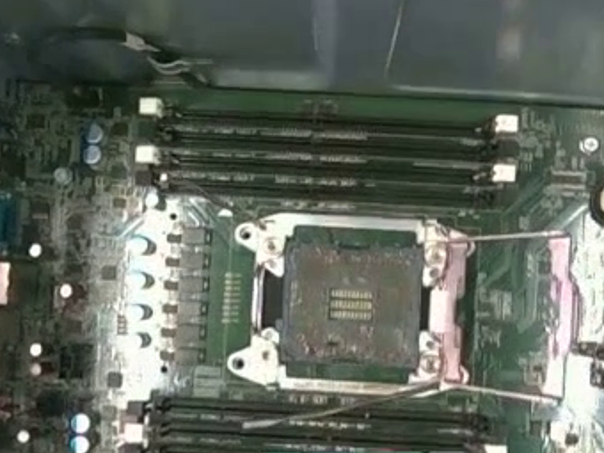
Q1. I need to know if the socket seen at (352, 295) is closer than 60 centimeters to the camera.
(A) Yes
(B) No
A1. A

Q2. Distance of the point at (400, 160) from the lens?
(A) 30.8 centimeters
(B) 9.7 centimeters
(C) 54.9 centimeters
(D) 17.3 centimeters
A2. A

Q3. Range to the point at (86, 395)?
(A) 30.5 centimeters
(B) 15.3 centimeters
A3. A

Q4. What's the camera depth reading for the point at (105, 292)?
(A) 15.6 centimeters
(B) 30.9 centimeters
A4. B

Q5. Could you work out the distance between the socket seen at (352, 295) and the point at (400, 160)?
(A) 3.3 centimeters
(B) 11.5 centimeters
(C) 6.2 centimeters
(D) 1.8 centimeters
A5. C

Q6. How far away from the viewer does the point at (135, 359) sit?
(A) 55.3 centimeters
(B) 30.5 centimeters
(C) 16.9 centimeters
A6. B

